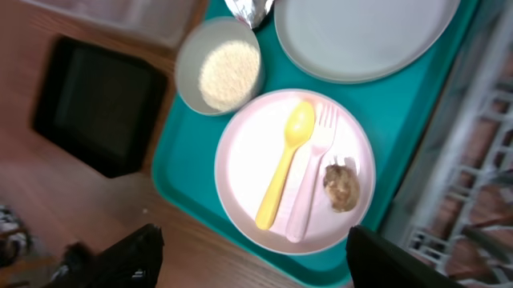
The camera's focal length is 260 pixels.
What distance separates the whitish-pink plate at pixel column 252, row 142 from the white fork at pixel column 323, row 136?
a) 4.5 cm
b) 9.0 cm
b
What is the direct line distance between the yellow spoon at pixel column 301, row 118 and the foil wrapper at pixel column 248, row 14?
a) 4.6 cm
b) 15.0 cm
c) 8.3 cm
b
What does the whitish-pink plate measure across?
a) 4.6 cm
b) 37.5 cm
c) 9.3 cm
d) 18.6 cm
d
